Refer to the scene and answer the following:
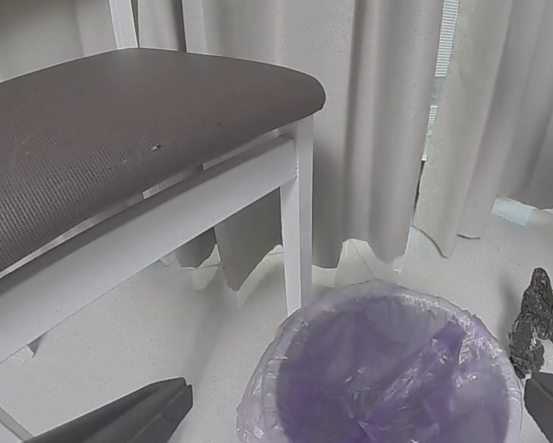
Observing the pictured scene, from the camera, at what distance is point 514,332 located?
48.2 cm

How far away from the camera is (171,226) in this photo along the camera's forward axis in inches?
10.25

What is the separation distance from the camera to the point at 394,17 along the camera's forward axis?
491 millimetres

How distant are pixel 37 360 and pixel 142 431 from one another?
2.251 ft

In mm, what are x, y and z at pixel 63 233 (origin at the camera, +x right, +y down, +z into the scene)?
(-114, 7, 185)

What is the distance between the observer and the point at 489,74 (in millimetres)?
496

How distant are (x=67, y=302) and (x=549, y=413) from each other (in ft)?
0.796

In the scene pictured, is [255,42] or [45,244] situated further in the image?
[255,42]

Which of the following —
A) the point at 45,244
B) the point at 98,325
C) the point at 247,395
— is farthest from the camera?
the point at 98,325

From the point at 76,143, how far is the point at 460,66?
59.2 centimetres

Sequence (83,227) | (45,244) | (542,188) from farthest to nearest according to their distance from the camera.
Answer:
(542,188) → (83,227) → (45,244)

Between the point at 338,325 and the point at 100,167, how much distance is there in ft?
0.930

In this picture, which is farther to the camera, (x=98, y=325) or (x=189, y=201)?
(x=98, y=325)

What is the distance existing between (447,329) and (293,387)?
0.582 feet

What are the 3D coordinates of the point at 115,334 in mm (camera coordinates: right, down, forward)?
(-296, 203, 641)

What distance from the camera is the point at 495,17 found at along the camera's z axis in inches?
17.71

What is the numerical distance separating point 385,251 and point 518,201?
1.593 feet

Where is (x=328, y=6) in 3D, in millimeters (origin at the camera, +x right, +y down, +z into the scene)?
(63, -297, 454)

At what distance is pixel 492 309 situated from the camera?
24.96 inches

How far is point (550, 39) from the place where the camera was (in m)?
0.597

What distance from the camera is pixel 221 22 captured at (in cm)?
44.2

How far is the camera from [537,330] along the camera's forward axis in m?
0.453

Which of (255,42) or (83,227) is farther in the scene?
(255,42)
